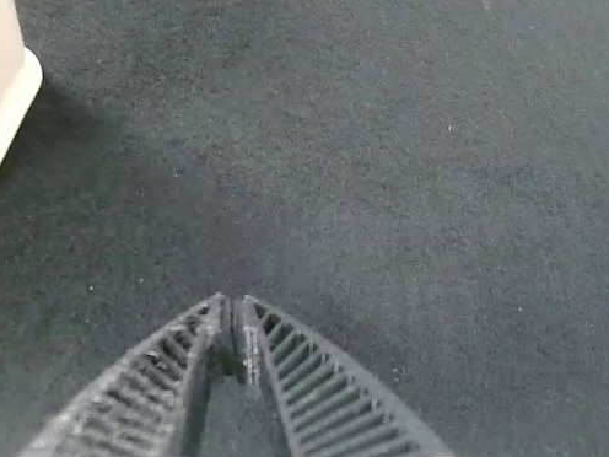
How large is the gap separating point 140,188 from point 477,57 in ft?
0.531

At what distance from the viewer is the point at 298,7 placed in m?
0.252

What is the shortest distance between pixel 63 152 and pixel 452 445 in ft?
0.540

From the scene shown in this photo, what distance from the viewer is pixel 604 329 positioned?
20.6 cm

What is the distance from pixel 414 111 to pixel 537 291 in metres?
0.086

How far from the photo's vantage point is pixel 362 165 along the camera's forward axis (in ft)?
0.718

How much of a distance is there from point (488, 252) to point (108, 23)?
17.6 cm

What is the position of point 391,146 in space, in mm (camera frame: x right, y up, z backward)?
(34, 33, -226)

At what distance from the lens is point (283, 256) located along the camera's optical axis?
0.195 m

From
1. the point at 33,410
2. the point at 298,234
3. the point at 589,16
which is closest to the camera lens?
the point at 33,410

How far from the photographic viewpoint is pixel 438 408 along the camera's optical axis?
181mm

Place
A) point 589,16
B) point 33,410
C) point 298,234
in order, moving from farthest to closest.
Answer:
point 589,16, point 298,234, point 33,410

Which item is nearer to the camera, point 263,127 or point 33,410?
point 33,410

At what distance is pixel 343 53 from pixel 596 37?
0.130 metres

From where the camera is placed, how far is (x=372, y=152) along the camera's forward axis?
22.3cm

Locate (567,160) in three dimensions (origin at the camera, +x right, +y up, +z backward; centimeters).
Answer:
(10.9, 2.8, -24.0)

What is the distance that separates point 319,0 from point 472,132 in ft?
0.299

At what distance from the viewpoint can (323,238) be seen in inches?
7.91

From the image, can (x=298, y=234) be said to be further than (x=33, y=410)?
Yes

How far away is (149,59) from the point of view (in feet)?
0.732

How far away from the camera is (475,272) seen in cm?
20.6

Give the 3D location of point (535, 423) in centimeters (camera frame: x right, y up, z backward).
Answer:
(7.5, -6.3, -18.5)

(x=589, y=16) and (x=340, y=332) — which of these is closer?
(x=340, y=332)
